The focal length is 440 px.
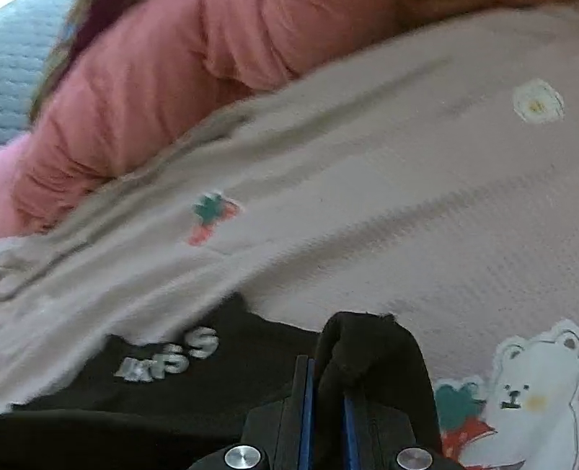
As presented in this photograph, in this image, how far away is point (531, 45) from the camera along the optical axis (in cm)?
28.0

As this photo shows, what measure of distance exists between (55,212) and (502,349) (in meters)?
0.591

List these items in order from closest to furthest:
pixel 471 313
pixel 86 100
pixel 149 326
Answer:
pixel 471 313, pixel 149 326, pixel 86 100

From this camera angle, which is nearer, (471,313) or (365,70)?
(471,313)

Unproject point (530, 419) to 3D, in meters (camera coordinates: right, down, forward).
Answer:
(0.096, 0.073, 0.147)

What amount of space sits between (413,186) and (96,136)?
40.9 centimetres

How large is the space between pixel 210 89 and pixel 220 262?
233 mm

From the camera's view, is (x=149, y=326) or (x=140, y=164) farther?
(x=140, y=164)

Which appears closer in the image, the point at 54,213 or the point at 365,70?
the point at 365,70

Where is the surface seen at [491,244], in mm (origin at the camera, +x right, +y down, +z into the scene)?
(104, 4, 213)

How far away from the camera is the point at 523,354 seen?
0.167m

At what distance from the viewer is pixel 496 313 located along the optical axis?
18.8 centimetres

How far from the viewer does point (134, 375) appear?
301 mm

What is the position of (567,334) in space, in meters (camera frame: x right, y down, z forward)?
(0.118, 0.041, 0.159)

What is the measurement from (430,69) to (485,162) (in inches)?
4.81

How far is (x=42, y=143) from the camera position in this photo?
52.6cm

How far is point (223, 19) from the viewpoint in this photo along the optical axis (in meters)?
0.399

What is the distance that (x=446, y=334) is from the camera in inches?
7.79

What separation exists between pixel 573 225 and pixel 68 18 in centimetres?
76.0

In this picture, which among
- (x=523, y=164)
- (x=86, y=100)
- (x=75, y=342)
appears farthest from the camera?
(x=86, y=100)

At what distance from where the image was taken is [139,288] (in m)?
0.380

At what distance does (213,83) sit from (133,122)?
0.345 feet

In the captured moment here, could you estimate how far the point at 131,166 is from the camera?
1.714ft
